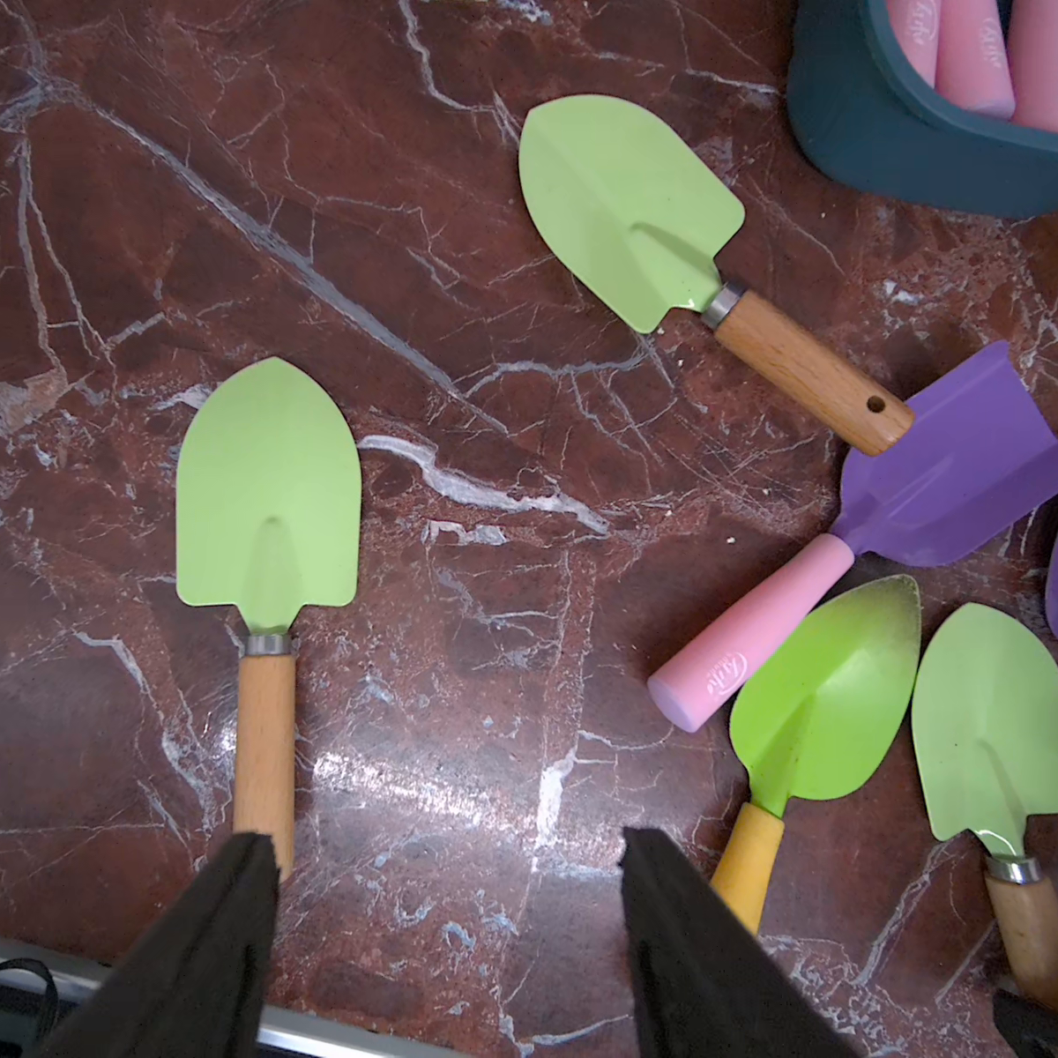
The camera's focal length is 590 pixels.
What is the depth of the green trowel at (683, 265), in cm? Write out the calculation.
Actual size ≈ 18.9 cm
Endpoints: (533, 109), (862, 451)
Size in the image = sqrt((862 - 533)^2 + (451 - 109)^2) = 475 px
Depth = focal length * actual size / size in the image = 590 * 18.9 / 475 = 23.5 cm
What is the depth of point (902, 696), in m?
0.260
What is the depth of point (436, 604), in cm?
25.6
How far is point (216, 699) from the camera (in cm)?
25.3
